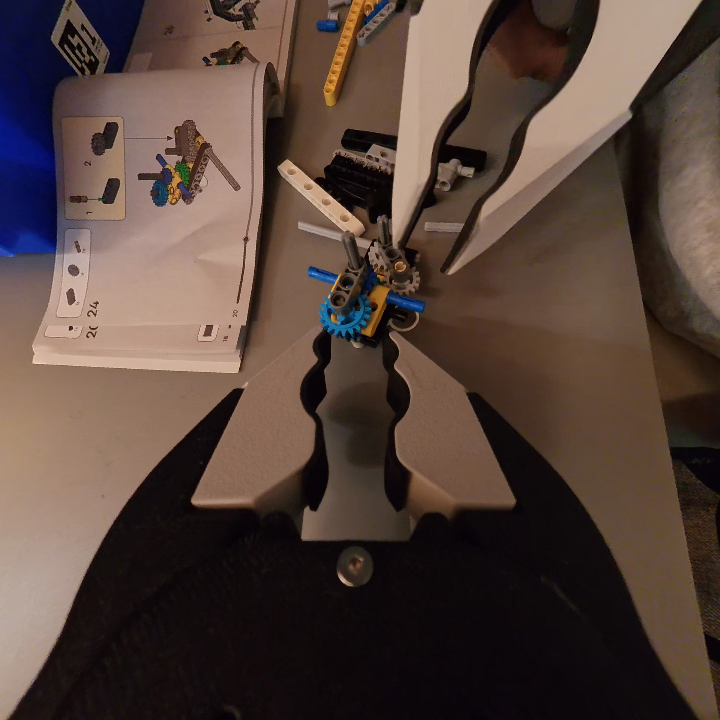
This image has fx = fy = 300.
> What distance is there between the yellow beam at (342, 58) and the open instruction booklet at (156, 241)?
17.0 cm.
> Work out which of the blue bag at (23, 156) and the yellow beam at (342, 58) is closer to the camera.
The blue bag.
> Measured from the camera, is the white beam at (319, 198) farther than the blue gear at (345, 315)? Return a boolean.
True
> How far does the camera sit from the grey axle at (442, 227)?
16.5 cm.
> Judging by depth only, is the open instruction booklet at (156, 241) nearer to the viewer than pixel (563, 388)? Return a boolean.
False
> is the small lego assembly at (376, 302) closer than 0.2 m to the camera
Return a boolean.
True
